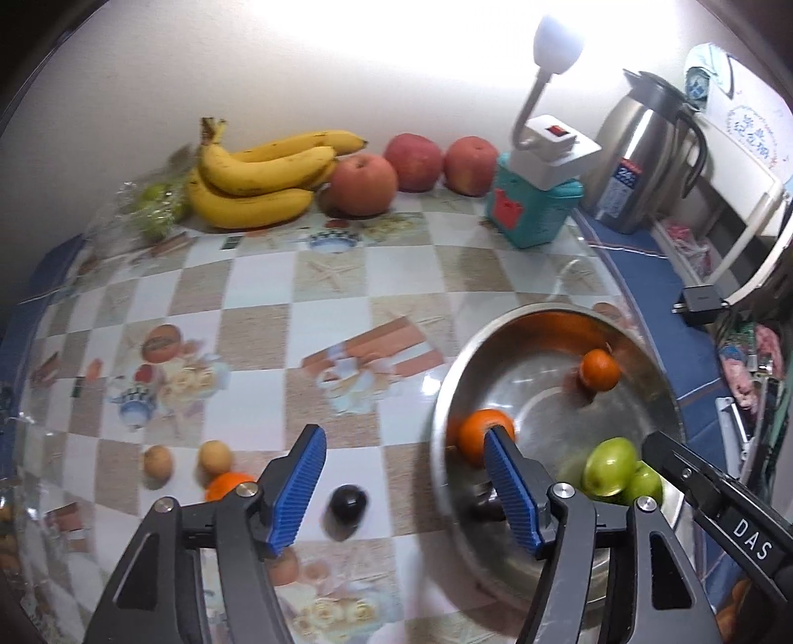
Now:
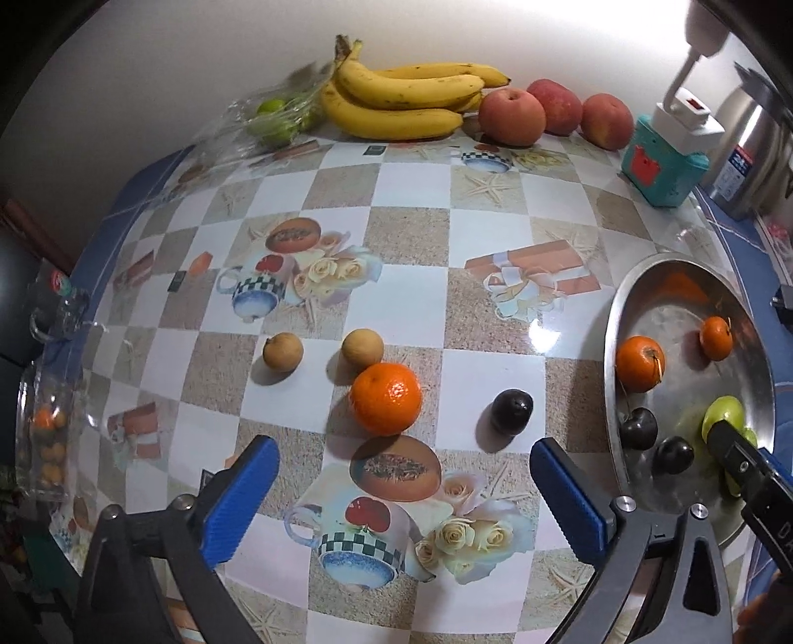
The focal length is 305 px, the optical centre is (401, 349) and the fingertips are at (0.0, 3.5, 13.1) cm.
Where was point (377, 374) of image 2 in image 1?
[221, 484]
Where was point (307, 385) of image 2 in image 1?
[181, 489]
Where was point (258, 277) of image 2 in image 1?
[136, 387]
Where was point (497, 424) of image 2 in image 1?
[337, 517]
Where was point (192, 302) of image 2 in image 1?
[90, 409]
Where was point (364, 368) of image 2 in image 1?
[215, 477]
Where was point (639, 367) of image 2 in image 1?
[477, 446]
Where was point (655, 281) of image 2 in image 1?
[508, 341]
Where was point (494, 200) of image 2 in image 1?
[335, 285]
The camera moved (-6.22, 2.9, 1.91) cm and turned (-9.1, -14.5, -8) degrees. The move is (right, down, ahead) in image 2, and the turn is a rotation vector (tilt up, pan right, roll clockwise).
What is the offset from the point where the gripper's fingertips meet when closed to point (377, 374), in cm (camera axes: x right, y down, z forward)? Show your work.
In image 1: (221, 484)
Lens distortion: too large to triangulate
Depth by eye ≈ 15.7 cm
Right of the camera = (x − centre x) × depth ÷ focal length = (377 − 401) × 15.7 ÷ 305 = -1.2 cm
Down from the camera = (y − centre y) × depth ÷ focal length = (374 − 349) × 15.7 ÷ 305 = 1.3 cm
Offset = (right, down, depth) − fingertips = (-1.2, 1.3, 15.7) − (0.0, 3.5, 13.1) = (-1.2, -2.2, 2.6) cm
Would the fingertips close on that exact spot? no
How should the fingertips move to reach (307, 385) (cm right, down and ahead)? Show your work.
In image 1: (181, 489)
Lens distortion: too large to triangulate
Depth by eye ≈ 19.1 cm
Right of the camera ≈ -6.2 cm
Down from the camera ≈ 2.4 cm
Offset = (right, down, depth) − fingertips = (-6.2, 2.4, 19.1) − (0.0, 3.5, 13.1) = (-6.2, -1.1, 6.0) cm
Would the fingertips close on that exact spot? no
